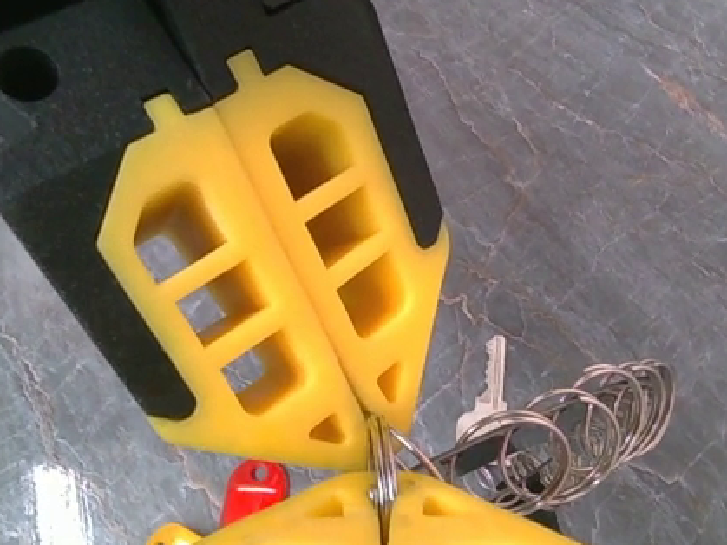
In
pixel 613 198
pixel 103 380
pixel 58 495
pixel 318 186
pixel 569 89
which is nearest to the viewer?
pixel 318 186

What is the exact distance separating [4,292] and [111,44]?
0.257 metres

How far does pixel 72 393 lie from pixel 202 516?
7.5 centimetres

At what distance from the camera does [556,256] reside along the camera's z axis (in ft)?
0.962

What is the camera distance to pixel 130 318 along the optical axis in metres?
0.083

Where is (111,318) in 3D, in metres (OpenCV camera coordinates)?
(-0.030, 0.005, 0.082)

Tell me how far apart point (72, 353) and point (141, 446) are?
0.174ft

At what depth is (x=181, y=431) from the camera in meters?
0.090

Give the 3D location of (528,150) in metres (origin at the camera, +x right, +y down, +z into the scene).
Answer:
(0.079, -0.059, 0.322)

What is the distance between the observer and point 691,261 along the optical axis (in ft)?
0.944

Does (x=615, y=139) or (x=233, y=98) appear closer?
(x=233, y=98)

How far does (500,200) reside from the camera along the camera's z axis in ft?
1.013

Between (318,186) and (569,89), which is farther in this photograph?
(569,89)

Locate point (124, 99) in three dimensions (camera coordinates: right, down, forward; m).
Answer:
(-0.028, -0.020, 0.080)

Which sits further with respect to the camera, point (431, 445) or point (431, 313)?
point (431, 445)

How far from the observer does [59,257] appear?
0.078 meters

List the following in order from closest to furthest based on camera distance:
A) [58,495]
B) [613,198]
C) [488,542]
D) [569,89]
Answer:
[488,542], [58,495], [613,198], [569,89]

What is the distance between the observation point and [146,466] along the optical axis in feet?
0.855

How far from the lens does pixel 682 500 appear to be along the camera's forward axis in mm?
242

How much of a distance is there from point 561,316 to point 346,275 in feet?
0.660

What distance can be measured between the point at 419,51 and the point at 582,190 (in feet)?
0.386

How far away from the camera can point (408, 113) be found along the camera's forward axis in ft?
0.324

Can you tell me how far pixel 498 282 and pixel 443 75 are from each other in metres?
0.123
